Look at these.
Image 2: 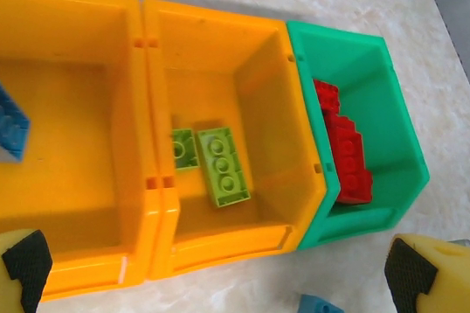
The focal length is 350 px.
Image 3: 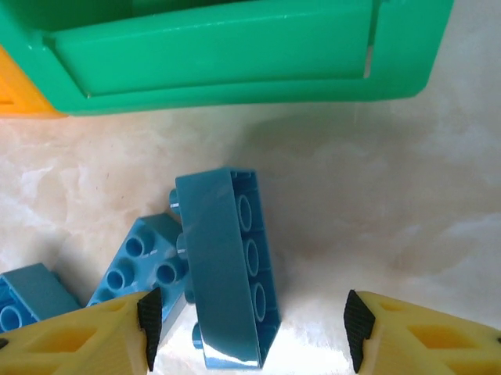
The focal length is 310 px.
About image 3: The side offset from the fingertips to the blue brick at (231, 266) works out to 0.7 cm to the left.
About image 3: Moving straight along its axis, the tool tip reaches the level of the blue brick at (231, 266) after 0.7 cm.
